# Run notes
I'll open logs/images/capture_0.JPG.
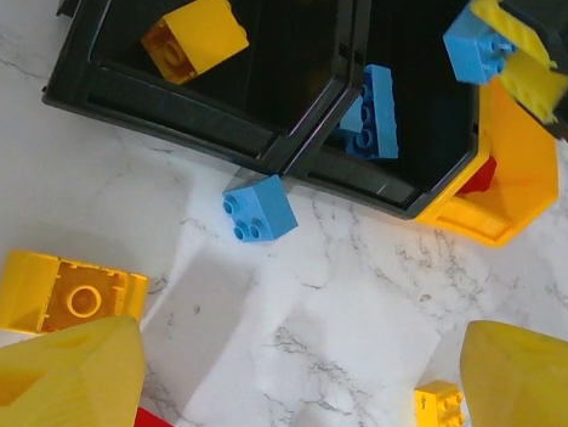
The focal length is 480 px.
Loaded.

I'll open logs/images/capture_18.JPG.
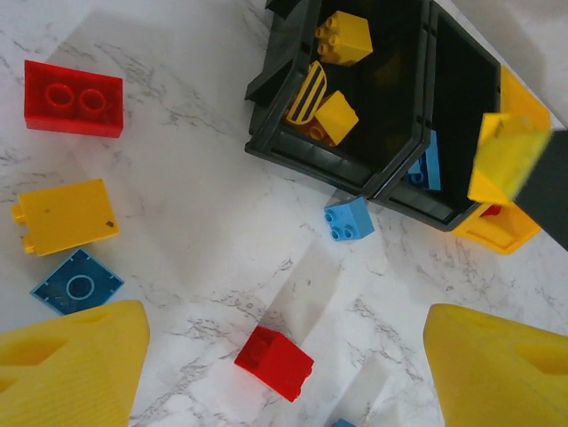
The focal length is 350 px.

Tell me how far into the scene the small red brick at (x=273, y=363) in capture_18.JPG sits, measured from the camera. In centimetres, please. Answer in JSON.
{"result_cm": 23.0}

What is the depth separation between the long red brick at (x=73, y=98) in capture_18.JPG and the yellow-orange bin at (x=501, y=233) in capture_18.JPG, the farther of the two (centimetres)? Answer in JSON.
{"result_cm": 19.3}

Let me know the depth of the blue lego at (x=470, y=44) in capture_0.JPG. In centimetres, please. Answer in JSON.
{"result_cm": 24.1}

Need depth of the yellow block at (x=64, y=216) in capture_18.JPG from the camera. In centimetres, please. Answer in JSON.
{"result_cm": 17.6}

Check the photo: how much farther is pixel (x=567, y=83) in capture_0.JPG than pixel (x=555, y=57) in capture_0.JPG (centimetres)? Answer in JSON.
{"result_cm": 3.6}

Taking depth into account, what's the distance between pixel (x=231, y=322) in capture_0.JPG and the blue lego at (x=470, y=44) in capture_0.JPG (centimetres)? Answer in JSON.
{"result_cm": 19.8}

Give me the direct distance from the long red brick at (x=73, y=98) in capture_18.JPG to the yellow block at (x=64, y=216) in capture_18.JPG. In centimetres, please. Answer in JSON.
{"result_cm": 6.9}

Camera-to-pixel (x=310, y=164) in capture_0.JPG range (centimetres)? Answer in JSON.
{"result_cm": 26.4}

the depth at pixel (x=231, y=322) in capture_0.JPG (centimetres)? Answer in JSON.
{"result_cm": 27.3}

